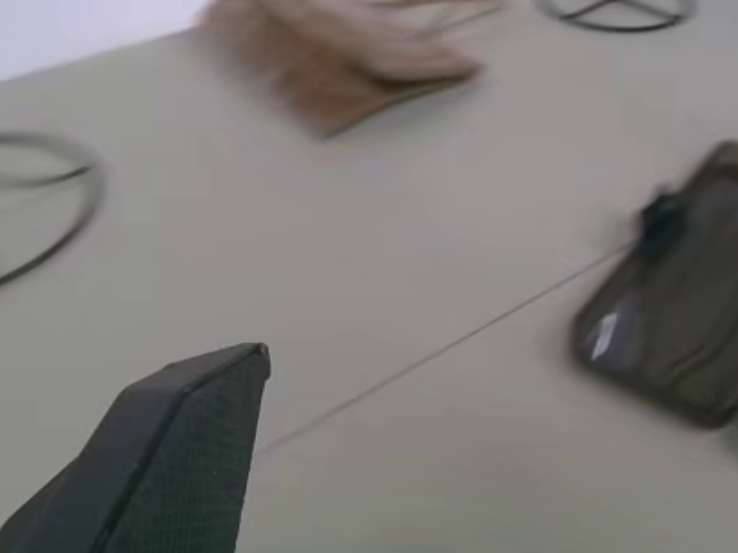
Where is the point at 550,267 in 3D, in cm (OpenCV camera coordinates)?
(9.3, -0.5, 36.2)

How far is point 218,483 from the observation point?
84 millimetres

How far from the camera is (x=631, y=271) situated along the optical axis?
0.348m

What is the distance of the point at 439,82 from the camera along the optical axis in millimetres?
496

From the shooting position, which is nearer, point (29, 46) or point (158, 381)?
point (158, 381)

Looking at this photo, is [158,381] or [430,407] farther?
[430,407]

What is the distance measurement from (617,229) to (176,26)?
1.340 ft

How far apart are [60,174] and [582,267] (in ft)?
1.035

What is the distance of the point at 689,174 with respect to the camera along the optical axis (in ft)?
1.351

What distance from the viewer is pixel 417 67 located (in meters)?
0.488

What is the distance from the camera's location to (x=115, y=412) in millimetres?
76

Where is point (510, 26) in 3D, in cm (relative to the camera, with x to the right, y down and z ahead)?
(11.3, -19.9, 57.0)

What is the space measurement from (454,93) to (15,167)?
0.285 m

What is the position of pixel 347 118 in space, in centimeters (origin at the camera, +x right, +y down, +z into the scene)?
(-1.3, -10.1, 47.1)

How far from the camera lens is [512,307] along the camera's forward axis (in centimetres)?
34.4

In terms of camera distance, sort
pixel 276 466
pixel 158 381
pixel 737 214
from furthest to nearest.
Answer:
pixel 737 214 > pixel 276 466 > pixel 158 381

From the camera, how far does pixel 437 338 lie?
0.333 m

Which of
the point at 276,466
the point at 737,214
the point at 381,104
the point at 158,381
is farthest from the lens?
the point at 381,104

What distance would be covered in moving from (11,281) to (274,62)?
0.228 meters

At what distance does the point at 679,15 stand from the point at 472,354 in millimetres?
408

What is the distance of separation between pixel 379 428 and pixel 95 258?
0.629 feet

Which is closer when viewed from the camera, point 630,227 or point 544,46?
point 630,227

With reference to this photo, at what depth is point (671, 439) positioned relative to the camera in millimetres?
282
